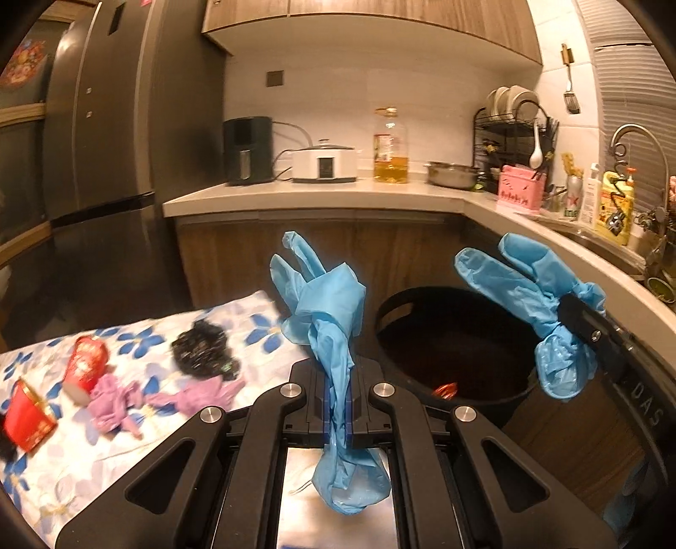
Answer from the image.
[INFO] camera-to-blue glove at (334, 312) distance: 0.098 meters
[INFO] camera-to-spot at (166, 129) distance: 0.651 meters
[INFO] camera-to-black bin at (447, 338) distance: 0.397 meters
[INFO] camera-to-spot at (196, 234) distance: 0.790 meters
[INFO] camera-to-spot at (483, 148) distance: 1.106 meters
[INFO] camera-to-spot at (309, 370) distance: 0.089 meters
